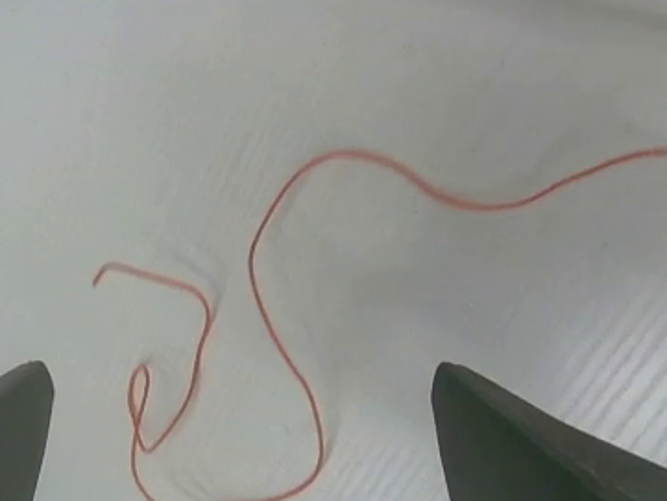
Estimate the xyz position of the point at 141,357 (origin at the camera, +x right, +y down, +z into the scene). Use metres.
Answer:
(-0.092, 0.051, 0.334)

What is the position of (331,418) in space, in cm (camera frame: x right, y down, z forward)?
(-0.1, 7.3, 31.0)

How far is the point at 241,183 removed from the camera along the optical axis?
0.320m

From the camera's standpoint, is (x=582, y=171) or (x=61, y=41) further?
(x=61, y=41)

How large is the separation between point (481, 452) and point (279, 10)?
0.239 meters

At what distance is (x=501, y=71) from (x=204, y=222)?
0.453 ft

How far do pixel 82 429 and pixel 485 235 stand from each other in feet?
0.698

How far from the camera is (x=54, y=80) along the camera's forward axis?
34.4 centimetres

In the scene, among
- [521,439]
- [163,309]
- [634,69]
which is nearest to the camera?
[521,439]

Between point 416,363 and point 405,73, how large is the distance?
0.386 feet

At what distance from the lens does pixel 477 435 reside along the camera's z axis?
12.7 centimetres

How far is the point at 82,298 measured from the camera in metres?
0.341

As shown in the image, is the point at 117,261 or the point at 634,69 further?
the point at 117,261

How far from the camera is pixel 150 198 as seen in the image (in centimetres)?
33.1

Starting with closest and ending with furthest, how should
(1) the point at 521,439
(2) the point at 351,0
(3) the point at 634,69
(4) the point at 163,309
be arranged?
1. (1) the point at 521,439
2. (3) the point at 634,69
3. (2) the point at 351,0
4. (4) the point at 163,309

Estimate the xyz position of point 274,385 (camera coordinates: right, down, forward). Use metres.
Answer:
(-0.026, 0.060, 0.317)

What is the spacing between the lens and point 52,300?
34.6 centimetres

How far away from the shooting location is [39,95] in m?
0.346

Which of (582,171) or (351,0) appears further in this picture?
(351,0)

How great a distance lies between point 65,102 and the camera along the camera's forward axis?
13.47 inches

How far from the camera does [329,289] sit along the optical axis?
0.310 metres

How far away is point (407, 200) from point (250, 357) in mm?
97

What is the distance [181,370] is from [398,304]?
4.15 inches
